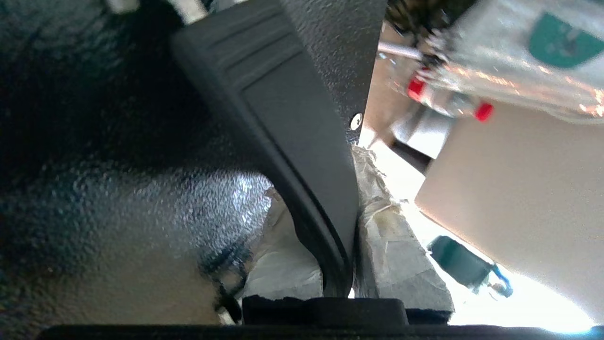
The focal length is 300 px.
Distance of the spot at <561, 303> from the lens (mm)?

Approx. 493 mm.

